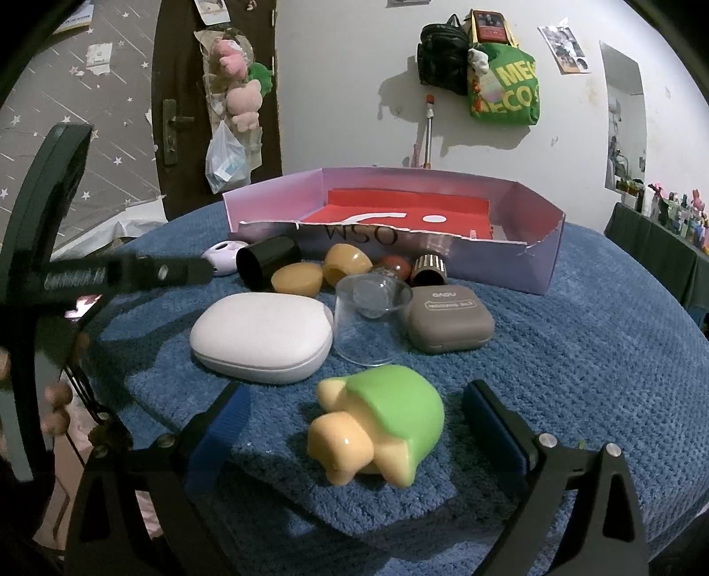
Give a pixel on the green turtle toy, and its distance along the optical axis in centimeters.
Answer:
[390, 421], 7.5 centimeters

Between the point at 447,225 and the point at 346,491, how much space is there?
319 millimetres

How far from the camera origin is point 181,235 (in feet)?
1.271

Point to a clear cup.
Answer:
(372,310)

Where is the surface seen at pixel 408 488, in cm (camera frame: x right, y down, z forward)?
(1.9, 6.4, 8.0)

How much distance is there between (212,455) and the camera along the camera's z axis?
70 millimetres

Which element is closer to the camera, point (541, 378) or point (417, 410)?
point (417, 410)

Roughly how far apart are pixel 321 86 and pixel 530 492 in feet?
5.097

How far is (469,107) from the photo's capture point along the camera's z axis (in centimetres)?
83.5

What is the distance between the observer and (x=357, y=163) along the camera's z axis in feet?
4.075

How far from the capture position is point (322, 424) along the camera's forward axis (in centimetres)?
7.8

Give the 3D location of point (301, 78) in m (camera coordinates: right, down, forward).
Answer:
(-0.281, -1.208, 1.023)

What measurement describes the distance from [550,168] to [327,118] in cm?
113.3

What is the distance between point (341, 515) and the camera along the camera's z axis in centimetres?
7.2

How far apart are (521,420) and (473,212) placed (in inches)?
13.93

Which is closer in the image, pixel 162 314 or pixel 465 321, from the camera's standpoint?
pixel 465 321

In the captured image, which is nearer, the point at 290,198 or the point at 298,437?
the point at 298,437

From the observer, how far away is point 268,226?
0.228m

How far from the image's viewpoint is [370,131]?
1.123 meters
